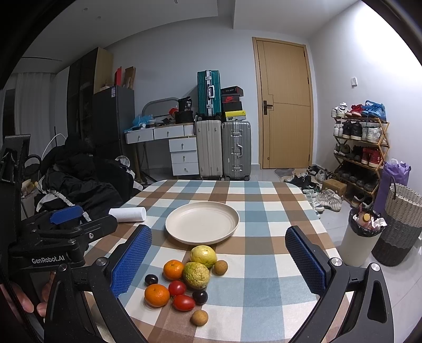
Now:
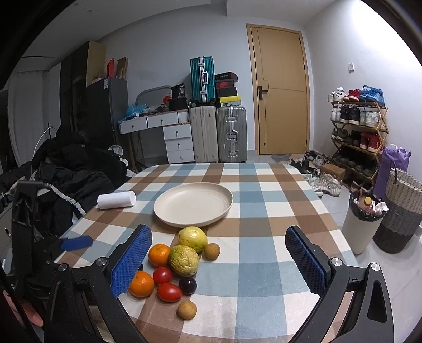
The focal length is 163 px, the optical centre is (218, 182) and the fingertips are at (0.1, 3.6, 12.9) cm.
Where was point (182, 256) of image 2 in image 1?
[196, 272]
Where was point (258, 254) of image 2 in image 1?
[261, 270]
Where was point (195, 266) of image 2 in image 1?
[206, 280]
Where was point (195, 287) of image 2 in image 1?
[206, 298]
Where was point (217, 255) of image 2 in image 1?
[225, 270]
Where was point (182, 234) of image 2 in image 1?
[195, 252]
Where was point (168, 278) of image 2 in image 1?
[182, 290]
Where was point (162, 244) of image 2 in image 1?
[176, 260]
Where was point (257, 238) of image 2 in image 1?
[260, 256]
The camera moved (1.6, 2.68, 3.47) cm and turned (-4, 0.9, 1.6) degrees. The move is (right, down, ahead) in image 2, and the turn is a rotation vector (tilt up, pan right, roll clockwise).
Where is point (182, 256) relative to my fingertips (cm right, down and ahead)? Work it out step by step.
Match in image 1: (196, 272)
Lens distortion: too large to triangulate
Estimated depth ≈ 22.0 cm
Right of the camera ≈ -5.3 cm
Down from the camera ≈ 11.0 cm
From the fingertips = (right, down, depth) - fingertips = (-5.3, 11.0, 22.0) - (0.1, 3.6, 12.9) = (-5.4, 7.4, 9.1) cm
Would closing now pinch that exact spot? no
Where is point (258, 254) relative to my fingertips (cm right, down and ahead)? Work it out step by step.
Match in image 1: (261, 270)
Lens distortion: too large to triangulate
Estimated depth ≈ 26.6 cm
Right of the camera ≈ 7.3 cm
Down from the camera ≈ 13.1 cm
From the fingertips = (right, down, depth) - fingertips = (7.3, 13.1, 26.6) - (0.1, 3.6, 12.9) = (7.2, 9.5, 13.7) cm
Would closing now pinch that exact spot? no
